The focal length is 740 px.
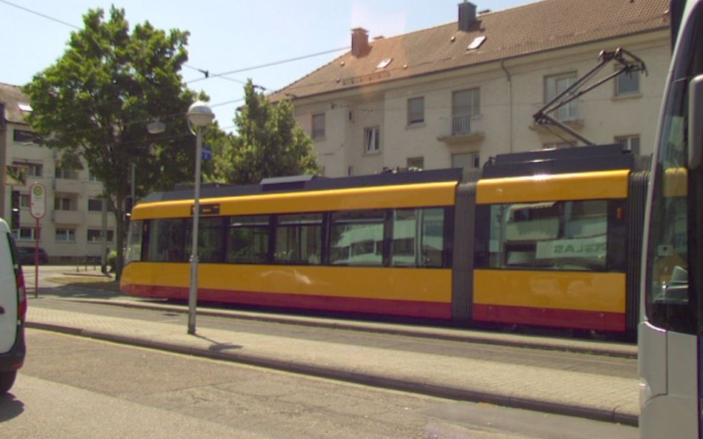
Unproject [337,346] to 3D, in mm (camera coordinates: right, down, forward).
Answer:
(-204, 1808, 10785)

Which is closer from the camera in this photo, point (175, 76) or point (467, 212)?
point (467, 212)

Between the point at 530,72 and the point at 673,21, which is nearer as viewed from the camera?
the point at 673,21

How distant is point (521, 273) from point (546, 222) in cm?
277

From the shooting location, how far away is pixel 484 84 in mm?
34034

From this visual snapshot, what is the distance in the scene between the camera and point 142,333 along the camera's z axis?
11.9 metres

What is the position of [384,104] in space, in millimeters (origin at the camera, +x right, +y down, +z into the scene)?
(1680, -5657, 37535)

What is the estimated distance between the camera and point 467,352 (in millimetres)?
11320

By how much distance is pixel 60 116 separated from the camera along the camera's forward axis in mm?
28381

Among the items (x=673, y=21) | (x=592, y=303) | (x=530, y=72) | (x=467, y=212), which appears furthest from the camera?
(x=530, y=72)

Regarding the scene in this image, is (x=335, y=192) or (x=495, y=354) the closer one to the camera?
(x=495, y=354)

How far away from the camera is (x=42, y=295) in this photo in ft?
22.0

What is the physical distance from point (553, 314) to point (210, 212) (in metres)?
9.96

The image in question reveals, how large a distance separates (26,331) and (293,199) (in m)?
11.5

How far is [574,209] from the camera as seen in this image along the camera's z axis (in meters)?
15.7

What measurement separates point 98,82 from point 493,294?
68.9 feet

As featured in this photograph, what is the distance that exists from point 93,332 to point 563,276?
8.14 metres

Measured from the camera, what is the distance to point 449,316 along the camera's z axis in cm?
1471

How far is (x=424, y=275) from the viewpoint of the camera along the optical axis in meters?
15.2

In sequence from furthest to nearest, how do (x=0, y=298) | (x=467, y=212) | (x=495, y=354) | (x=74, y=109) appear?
(x=74, y=109) → (x=467, y=212) → (x=495, y=354) → (x=0, y=298)

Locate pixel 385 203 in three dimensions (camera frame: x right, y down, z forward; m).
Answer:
(0.73, -0.32, 15.96)

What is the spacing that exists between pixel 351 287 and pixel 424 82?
2125 cm

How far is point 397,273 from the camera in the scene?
15569mm
